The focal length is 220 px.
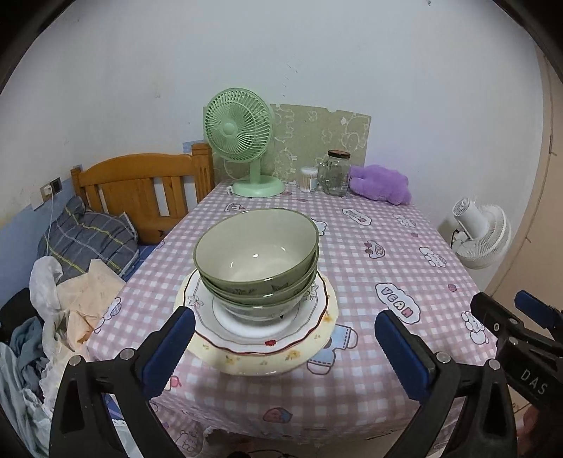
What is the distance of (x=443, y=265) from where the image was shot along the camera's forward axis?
39.7 centimetres

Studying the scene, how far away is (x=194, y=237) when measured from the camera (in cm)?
44.1

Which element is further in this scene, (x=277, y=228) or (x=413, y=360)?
(x=277, y=228)

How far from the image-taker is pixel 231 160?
57.8cm

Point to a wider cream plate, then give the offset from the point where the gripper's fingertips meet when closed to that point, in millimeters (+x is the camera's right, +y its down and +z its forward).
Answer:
[246,363], offset (-36, 80, 58)

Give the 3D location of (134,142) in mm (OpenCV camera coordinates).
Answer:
(-654, -455, 701)

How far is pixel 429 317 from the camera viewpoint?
284mm

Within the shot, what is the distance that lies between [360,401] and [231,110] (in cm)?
62.1

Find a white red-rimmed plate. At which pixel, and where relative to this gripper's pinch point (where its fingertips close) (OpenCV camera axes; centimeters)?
(317,314), offset (3.8, 4.2, 10.6)

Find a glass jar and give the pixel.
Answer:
(336,173)

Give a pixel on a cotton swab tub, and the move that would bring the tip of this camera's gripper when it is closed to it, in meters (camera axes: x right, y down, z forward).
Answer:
(309, 178), offset (0.081, -0.249, 0.526)

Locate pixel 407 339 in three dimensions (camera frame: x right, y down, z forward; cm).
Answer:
(5.4, 4.0, 7.6)

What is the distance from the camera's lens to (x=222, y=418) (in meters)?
0.189

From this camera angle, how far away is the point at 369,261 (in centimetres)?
40.3

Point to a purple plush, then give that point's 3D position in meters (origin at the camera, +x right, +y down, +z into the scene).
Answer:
(382,183), at (0.325, -0.206, 0.641)

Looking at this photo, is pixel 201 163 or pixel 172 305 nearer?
pixel 172 305

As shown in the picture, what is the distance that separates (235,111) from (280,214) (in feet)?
1.247

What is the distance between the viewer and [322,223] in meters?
0.516

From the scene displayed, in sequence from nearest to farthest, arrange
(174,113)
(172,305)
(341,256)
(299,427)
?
(299,427) → (172,305) → (341,256) → (174,113)

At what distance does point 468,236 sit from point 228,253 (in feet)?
2.860

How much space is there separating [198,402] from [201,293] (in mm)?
137

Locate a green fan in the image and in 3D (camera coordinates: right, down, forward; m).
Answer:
(243,141), at (-0.104, -0.270, 0.505)

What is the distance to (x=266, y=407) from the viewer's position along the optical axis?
184 millimetres
